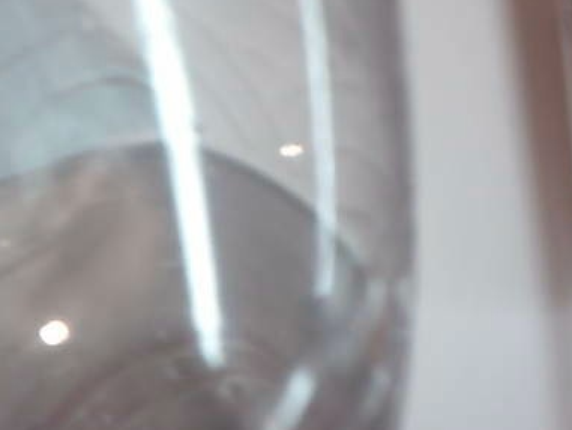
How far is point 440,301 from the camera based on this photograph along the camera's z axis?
39.6 centimetres

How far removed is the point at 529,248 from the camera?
482 millimetres

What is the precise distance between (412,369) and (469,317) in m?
0.066

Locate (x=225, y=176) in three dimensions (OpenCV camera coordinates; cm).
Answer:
(-2.4, -1.5, 26.9)

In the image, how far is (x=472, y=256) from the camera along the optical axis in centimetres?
42.0

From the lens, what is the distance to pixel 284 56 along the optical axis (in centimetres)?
29.2

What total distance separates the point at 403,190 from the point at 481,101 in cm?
9.5

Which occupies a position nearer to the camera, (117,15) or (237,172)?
(117,15)

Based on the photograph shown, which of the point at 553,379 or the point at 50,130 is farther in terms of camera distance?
the point at 553,379

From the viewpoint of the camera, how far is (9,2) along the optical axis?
19.6 cm

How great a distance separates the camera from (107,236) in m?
0.232

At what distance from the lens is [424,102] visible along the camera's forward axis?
1.207ft

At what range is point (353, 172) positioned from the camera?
328mm

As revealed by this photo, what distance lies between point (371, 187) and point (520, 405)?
0.242m

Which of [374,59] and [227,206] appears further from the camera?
[374,59]

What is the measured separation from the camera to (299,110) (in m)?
0.299

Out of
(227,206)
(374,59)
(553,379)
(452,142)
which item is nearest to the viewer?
(227,206)

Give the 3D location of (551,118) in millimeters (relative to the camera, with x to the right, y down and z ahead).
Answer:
(185, -68, 494)

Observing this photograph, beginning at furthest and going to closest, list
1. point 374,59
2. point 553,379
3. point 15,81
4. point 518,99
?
point 553,379 > point 518,99 > point 374,59 > point 15,81

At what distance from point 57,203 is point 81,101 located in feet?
0.112

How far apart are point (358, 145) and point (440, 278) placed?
0.109 meters

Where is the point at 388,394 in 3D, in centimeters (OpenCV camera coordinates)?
(5.2, 9.3, 36.0)

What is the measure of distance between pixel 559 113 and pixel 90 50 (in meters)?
0.383
